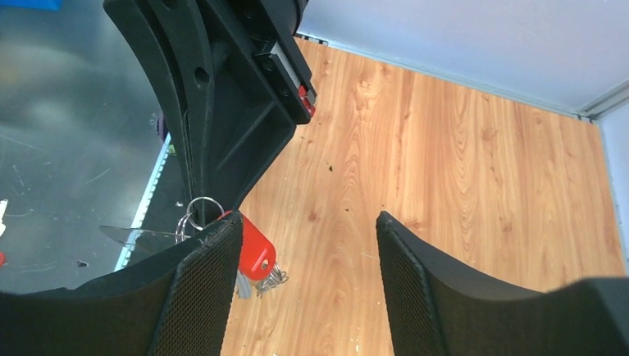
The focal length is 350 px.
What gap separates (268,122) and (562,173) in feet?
2.342

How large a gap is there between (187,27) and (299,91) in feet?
0.219

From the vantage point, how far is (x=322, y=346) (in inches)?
19.28

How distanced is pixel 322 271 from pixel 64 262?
13.55 inches

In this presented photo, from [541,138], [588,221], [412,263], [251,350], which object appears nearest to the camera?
[412,263]

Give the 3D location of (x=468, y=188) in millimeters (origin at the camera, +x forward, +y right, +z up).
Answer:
(629, 279, -18)

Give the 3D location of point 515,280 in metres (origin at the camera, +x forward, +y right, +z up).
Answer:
(0.582, 0.337, -0.171)

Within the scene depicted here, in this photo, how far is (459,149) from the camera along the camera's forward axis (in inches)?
25.85

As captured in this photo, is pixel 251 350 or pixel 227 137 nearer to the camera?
pixel 227 137

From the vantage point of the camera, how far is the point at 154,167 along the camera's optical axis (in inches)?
20.92

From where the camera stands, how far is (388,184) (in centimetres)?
60.0

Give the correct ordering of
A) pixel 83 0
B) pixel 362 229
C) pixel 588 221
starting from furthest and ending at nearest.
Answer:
pixel 588 221, pixel 83 0, pixel 362 229

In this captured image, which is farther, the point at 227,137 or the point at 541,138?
the point at 541,138

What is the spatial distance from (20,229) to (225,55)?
47.3 cm

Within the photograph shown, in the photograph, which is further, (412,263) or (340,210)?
(340,210)

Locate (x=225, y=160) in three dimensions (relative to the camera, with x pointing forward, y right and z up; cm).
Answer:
(17.8, -4.5, 0.9)

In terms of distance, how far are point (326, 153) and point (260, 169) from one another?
1.336ft

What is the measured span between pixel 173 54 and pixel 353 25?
2.030 feet

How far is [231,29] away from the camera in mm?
160

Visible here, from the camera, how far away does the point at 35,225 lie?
473 mm

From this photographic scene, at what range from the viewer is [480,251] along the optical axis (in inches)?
23.18

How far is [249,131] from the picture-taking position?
0.604ft

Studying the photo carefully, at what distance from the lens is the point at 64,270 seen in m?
0.461
